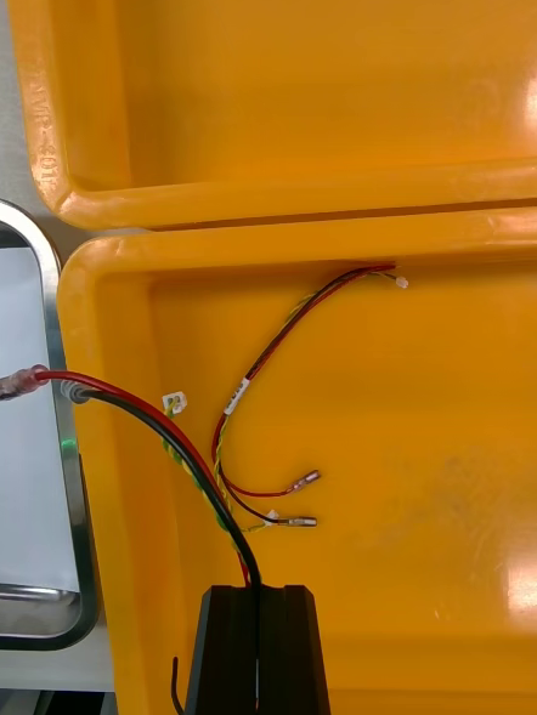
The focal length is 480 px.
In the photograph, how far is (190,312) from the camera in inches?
10.35

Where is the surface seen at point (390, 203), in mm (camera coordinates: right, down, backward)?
(47, -59, -186)

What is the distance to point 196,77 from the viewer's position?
242 millimetres

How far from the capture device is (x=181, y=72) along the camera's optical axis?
0.793ft

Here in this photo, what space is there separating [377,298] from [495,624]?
21.2cm

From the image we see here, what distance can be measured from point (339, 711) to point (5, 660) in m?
0.227

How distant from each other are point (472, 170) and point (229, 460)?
0.190 meters

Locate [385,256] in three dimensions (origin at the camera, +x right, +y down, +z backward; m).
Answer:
(0.047, -0.040, -0.193)

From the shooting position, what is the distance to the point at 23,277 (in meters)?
0.262

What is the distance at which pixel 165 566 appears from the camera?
277mm

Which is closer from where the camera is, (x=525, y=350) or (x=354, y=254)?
(x=354, y=254)

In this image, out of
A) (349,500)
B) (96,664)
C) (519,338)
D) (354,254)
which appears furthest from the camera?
(96,664)

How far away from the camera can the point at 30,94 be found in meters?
0.183

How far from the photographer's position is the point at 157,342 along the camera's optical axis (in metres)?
0.266

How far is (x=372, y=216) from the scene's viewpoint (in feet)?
0.625

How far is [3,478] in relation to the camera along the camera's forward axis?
0.287 metres

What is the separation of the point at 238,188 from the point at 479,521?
227mm

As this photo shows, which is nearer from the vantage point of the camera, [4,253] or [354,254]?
[354,254]

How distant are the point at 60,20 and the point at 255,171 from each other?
10.4 cm

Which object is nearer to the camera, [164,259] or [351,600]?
[164,259]

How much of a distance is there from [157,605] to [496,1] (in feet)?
1.140

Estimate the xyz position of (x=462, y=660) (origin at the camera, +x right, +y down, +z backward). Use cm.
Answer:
(12.0, 18.9, -29.3)

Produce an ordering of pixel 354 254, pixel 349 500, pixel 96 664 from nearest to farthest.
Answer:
pixel 354 254 → pixel 349 500 → pixel 96 664
